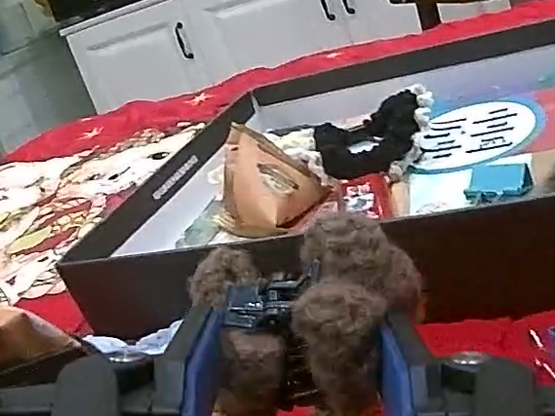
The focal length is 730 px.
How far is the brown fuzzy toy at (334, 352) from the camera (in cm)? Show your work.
True span ≈ 2.5 cm
Edge pixels: (329, 407), (342, 281)
Span in the image = sqrt((342 - 329)^2 + (407 - 281)^2) = 127 px
Depth = focal length * true span / span in the image = 730 * 2.5 / 127 = 14.4 cm
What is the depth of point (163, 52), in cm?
216.2
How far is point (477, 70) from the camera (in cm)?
42.4
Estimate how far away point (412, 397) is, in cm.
9.4
